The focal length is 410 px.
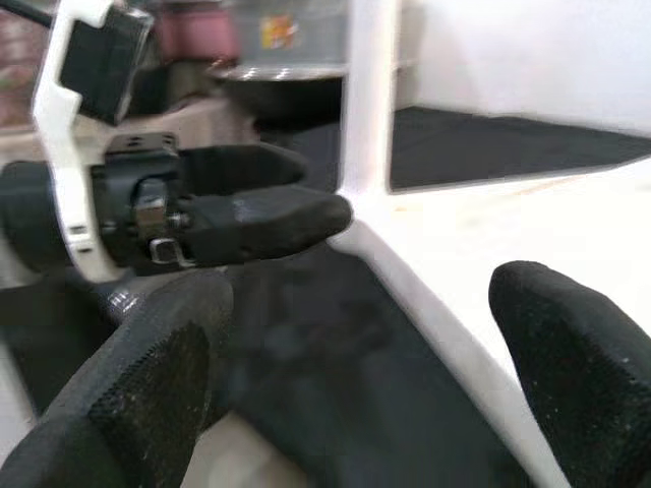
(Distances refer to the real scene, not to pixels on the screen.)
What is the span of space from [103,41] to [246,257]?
0.295 ft

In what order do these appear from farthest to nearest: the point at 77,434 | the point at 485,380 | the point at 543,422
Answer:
1. the point at 485,380
2. the point at 543,422
3. the point at 77,434

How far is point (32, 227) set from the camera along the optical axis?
0.518 feet

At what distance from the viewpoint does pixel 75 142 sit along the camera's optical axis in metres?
0.149

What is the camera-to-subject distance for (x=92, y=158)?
0.515 feet

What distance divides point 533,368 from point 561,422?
11mm

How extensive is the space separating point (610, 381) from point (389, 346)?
6.54 inches

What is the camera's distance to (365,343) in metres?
0.229

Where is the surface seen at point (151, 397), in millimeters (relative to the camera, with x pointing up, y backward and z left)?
(-24, -63, 27)

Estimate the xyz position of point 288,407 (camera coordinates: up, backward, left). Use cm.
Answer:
(-8.0, -19.7, 1.8)

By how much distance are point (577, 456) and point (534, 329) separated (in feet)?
0.073

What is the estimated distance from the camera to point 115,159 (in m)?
0.163

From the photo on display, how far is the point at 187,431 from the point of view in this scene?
74mm

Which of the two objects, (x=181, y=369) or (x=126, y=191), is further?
(x=126, y=191)

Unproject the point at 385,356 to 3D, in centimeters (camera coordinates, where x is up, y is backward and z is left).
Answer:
(-6.2, -21.9, -3.1)

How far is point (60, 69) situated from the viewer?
0.139 metres

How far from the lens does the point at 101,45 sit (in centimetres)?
14.1

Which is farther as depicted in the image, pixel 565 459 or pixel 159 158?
pixel 159 158

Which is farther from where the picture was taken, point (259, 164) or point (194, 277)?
point (259, 164)

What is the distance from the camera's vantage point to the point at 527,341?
0.274 ft

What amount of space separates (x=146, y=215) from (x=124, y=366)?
105mm

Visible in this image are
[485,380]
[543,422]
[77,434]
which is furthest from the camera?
[485,380]

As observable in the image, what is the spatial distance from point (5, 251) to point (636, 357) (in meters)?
0.197
